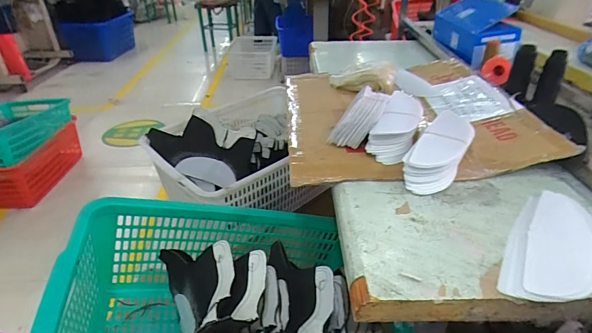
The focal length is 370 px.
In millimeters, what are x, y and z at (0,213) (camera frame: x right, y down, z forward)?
(-1425, 229, 1786)

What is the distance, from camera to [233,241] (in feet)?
2.630

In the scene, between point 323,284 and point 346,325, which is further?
point 346,325

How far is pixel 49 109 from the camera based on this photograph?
6.439 ft

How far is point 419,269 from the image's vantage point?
45.2cm

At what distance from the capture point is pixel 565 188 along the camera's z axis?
58.3 cm

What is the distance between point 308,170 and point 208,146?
2.018 ft

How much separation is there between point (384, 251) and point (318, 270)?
7.52 inches

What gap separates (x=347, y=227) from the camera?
20.52 inches

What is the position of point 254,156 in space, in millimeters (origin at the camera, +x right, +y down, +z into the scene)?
(-121, -28, 1084)

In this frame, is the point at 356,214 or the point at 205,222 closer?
the point at 356,214

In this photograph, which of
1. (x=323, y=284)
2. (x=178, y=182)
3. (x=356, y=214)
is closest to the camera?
(x=356, y=214)

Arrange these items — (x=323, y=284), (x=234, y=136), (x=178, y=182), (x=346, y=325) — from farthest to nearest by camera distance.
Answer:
1. (x=234, y=136)
2. (x=178, y=182)
3. (x=346, y=325)
4. (x=323, y=284)

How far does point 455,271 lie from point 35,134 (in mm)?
2049

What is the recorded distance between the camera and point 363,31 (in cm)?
232.9

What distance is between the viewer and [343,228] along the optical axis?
20.78 inches

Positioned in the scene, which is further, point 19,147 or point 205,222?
point 19,147

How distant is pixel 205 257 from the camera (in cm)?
69.7

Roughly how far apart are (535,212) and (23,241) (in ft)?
6.732

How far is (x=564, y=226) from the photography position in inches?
19.91

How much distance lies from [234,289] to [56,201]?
155.5 cm

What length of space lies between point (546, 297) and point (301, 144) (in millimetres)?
448

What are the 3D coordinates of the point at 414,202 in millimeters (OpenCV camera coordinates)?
(180, 55, 562)
